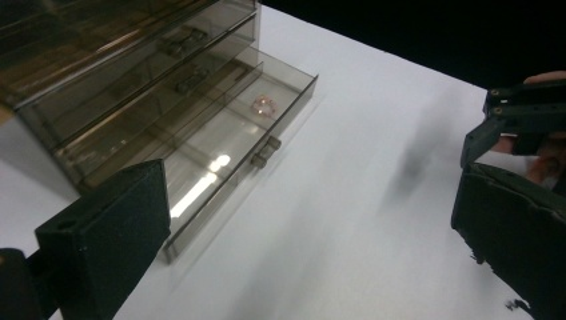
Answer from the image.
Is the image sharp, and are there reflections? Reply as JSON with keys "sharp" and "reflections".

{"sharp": false, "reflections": true}

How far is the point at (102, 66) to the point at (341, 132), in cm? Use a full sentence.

The distance from the point at (102, 66) to the point at (341, 132) is 21.6 cm.

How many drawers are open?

Just one

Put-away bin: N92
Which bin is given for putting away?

N92

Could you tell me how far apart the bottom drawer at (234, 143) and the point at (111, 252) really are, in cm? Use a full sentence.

Between the bottom drawer at (234, 143) and the point at (111, 252), the distance is 21.4 cm.

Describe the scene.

A smoky see-through drawer unit stands on a white surface, with its lowest drawer pulled out and a small pinkish-orange item inside. Dark gripper parts show at the left and right edges, with part of a hand at the right.

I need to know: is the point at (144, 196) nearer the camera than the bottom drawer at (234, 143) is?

yes

